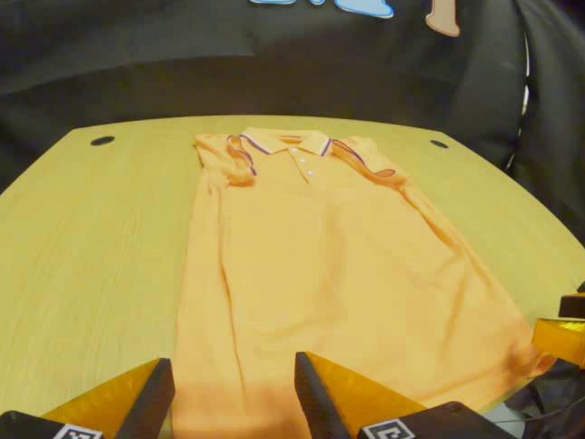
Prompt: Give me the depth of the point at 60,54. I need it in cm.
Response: 49.1

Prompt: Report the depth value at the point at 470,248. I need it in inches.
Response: 13.9

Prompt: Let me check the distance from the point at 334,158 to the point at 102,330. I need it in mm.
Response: 485

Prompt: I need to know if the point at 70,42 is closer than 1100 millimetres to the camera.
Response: yes

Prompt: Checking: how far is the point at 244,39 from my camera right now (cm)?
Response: 61.7

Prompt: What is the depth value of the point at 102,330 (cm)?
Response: 19.9

